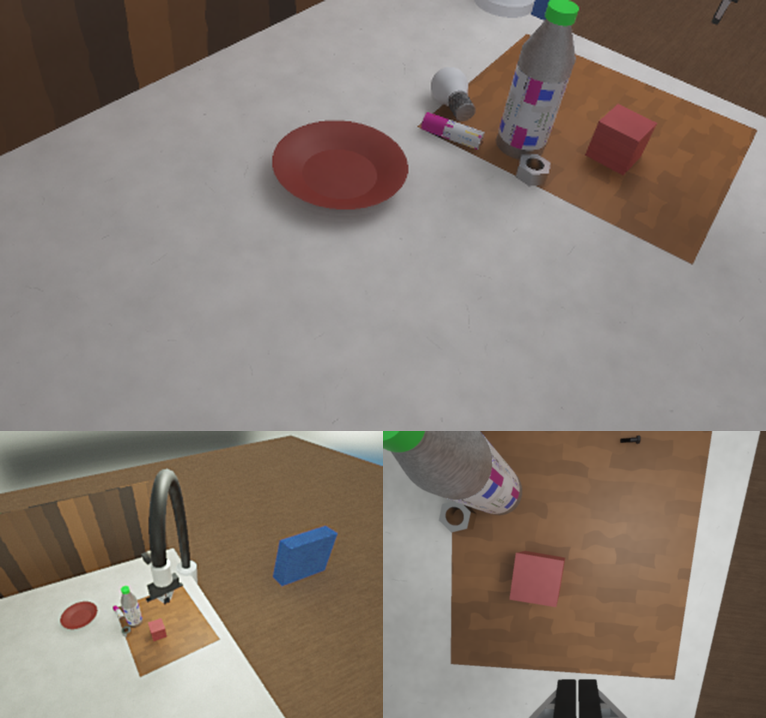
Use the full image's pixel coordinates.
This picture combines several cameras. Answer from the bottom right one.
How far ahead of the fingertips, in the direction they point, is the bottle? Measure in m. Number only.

0.039

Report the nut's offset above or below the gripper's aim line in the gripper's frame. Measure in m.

0.098 up

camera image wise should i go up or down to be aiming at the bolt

up

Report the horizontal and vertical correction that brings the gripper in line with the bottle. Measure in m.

0.073 left; 0.118 up

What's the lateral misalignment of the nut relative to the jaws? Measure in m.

0.145 left

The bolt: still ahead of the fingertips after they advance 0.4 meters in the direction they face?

no

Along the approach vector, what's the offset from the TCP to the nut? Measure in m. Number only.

0.163

